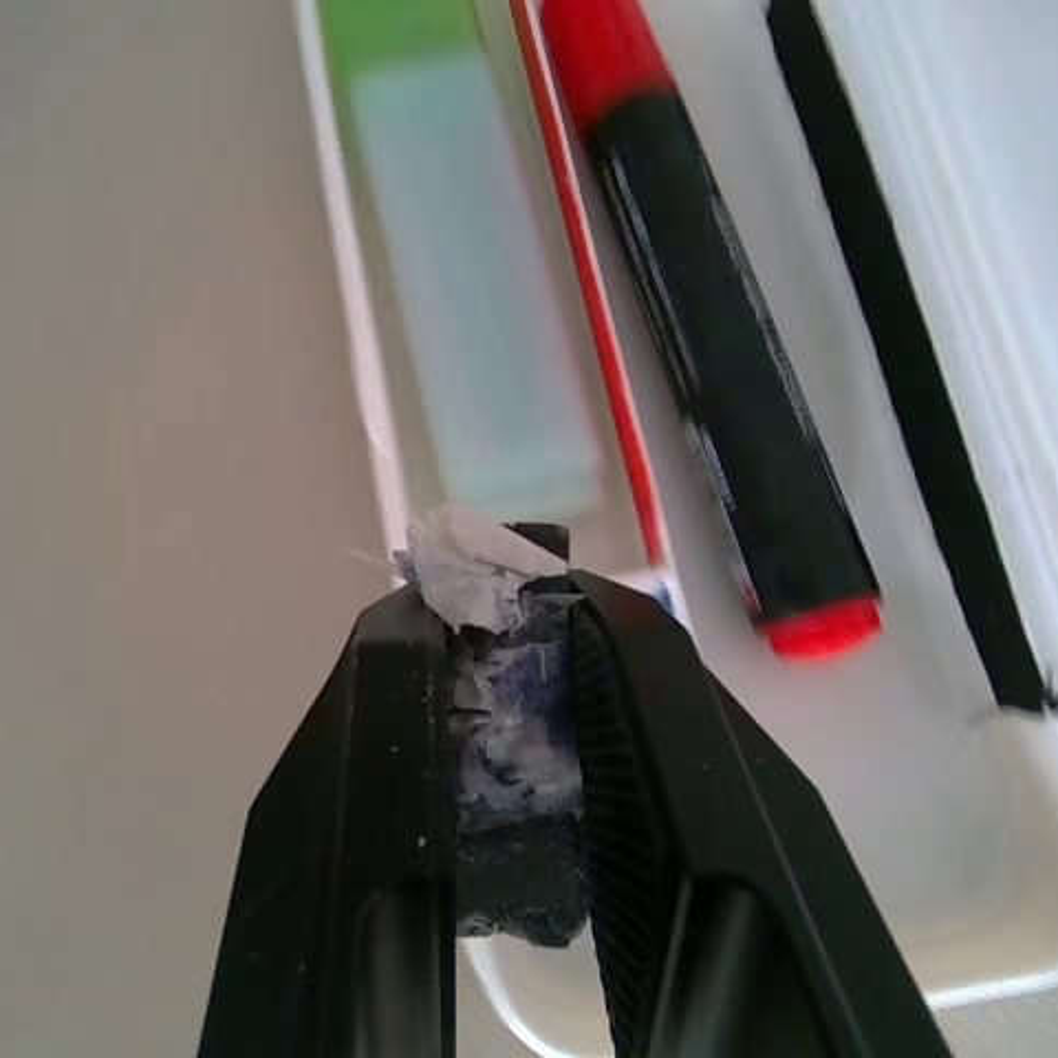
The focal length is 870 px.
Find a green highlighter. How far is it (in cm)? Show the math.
Pixel: (455, 247)
Edges: (371, 279), (541, 232)
Span in pixels = √((541 − 371)² + (279 − 232)²) = 176 px
True span ≈ 3.0 cm
Distance = focal length × true span ÷ span in pixels = 870 × 3.0 ÷ 176 = 14.8 cm
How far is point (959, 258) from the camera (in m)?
0.14
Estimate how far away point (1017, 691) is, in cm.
12.3
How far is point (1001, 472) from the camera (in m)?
0.13
